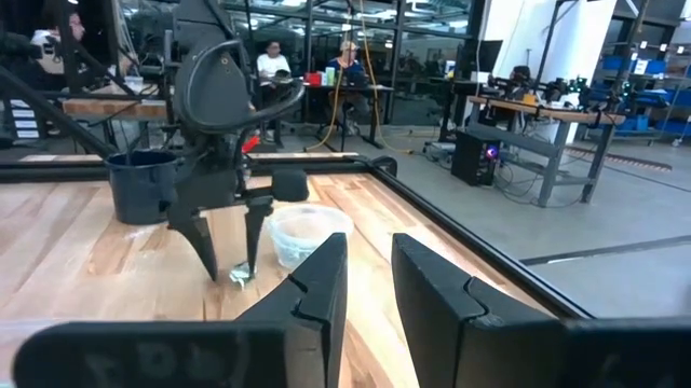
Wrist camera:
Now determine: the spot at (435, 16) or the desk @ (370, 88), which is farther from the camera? the spot at (435, 16)
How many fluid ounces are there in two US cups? 16 fluid ounces
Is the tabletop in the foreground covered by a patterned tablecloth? No, the tabletop is bare wood.
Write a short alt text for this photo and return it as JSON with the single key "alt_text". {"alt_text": "Wrist camera view of black robot grippers over a wooden tabletop with a clear plastic container and a dark cup, in a workshop"}
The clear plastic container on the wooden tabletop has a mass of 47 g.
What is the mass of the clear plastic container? The clear plastic container has a mass of 47 g.
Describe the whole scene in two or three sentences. A black robot arm reaches down over a wooden tabletop that holds a clear plastic container and a dark cup, while another pair of black gripper fingers fills the foreground. Behind it is a workshop or lab with a grey floor, large windows and benches with equipment. A few people are in the background.
